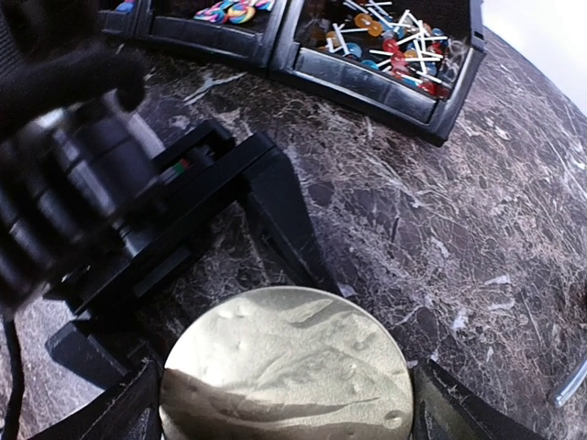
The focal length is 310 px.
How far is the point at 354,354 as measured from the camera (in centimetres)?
9.0

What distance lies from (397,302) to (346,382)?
90 mm

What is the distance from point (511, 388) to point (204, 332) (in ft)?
0.613

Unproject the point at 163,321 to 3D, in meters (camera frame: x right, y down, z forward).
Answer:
(-0.066, 0.055, 0.157)

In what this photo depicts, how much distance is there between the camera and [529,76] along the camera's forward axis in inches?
9.99

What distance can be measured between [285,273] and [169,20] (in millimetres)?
201

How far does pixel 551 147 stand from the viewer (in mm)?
215

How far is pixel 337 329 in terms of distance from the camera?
93 mm

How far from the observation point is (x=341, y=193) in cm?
18.8

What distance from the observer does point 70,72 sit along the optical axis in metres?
0.029

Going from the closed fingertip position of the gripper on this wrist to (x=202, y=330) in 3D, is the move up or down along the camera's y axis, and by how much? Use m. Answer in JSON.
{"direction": "up", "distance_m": 0.017}

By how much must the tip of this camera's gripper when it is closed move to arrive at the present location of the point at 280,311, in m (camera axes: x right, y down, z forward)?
(-0.002, -0.023, 0.002)

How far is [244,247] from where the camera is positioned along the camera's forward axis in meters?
0.174

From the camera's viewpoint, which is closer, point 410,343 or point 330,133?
point 410,343

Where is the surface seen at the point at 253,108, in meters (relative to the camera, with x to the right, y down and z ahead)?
(-0.022, -0.079, 0.213)

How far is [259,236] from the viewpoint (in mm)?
175

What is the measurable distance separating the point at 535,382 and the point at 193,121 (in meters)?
0.296

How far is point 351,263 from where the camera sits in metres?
0.172

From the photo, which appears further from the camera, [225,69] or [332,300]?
[225,69]

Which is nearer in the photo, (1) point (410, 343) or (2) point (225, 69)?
(1) point (410, 343)

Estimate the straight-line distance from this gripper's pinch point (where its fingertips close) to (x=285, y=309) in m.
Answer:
0.024

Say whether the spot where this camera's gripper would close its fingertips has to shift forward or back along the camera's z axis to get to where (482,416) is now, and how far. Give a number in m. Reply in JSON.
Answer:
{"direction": "back", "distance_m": 0.039}

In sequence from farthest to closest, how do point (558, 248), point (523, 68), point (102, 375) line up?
point (523, 68)
point (558, 248)
point (102, 375)

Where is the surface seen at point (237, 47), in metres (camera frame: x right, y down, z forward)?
(-0.032, -0.116, 0.188)

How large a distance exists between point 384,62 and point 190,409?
262 millimetres

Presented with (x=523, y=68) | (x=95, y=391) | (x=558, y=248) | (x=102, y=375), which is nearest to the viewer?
(x=102, y=375)

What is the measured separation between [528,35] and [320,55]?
32.9cm
